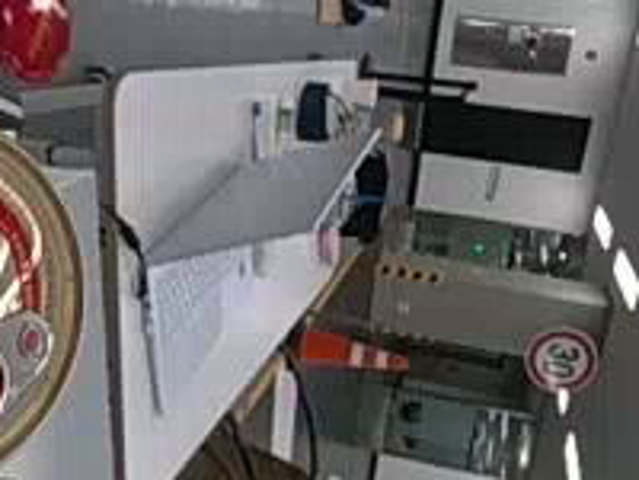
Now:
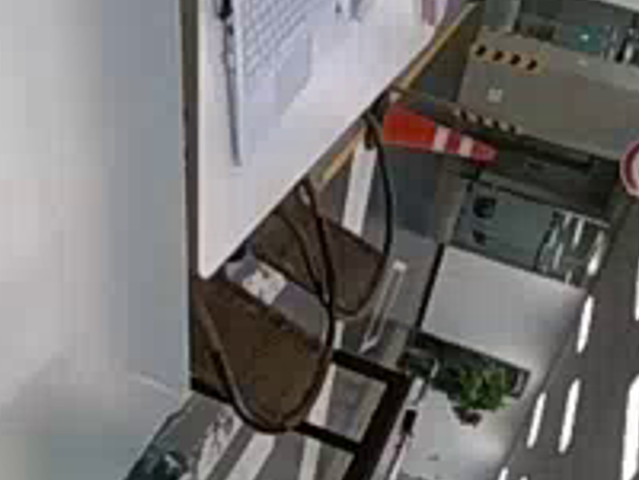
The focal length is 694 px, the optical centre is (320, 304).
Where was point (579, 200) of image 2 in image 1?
[500, 396]
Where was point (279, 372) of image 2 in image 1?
out of view
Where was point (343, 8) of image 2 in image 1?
[246, 267]
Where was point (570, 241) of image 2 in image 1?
[498, 436]
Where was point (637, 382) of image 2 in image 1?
out of view
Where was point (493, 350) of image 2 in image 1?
out of view
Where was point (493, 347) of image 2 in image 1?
out of view
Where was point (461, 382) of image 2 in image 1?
out of view
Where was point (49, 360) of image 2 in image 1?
out of view
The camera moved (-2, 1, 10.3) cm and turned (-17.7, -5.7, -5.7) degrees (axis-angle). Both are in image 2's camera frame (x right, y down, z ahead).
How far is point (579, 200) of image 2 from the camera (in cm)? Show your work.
Match in image 1: (500, 396)
Lens distortion: small
Corrected for the turn = (500, 396) rotated by (17.7, 5.7, 5.7) degrees = (577, 201)
Disparity in x = 577 - 579 = -2 px, too small to triangulate
Depth ≈ 880.7 cm
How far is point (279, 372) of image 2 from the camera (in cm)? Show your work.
Match in image 1: out of view, so can't triangulate
Depth ≈ 158.6 cm
